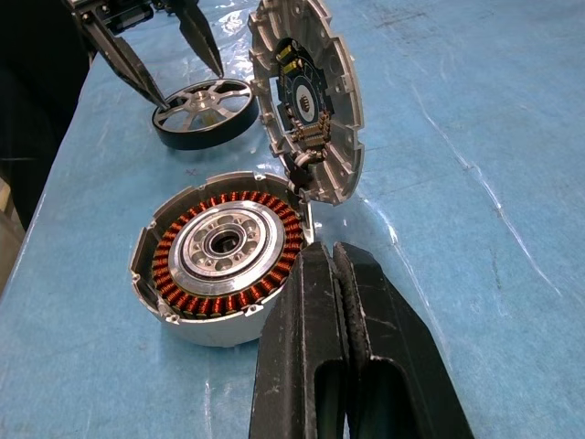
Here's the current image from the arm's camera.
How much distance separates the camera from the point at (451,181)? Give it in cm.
21.7 cm
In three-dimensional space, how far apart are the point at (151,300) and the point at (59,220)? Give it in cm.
14.6 cm
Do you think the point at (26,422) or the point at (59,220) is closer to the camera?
The point at (26,422)
